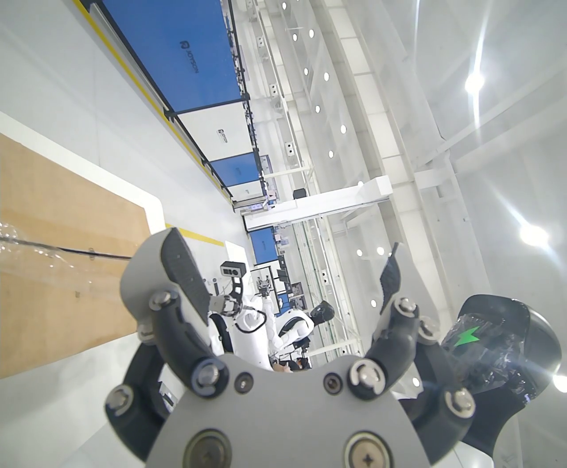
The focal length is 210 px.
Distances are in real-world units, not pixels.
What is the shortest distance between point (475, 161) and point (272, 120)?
5.79 m

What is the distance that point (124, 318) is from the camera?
308 mm

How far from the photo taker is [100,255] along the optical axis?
289 millimetres

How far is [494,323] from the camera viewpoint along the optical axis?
14.49 inches

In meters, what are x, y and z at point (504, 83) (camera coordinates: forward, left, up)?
(3.235, -3.734, 2.617)

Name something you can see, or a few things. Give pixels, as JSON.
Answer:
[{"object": "box", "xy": [53, 253]}]

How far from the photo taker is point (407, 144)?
19.533ft

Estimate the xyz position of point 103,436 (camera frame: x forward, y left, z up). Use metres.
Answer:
(0.364, 0.360, -0.390)

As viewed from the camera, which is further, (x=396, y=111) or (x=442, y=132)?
(x=396, y=111)

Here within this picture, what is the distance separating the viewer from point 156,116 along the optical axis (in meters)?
2.44

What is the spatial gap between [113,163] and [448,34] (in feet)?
19.84

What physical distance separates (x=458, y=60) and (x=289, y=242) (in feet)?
21.27

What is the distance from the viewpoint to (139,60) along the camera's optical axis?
2.03 meters

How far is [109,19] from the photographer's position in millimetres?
1607

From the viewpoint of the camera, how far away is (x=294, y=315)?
2055mm

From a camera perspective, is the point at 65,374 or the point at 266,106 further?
the point at 266,106

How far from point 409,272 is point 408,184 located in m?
6.83
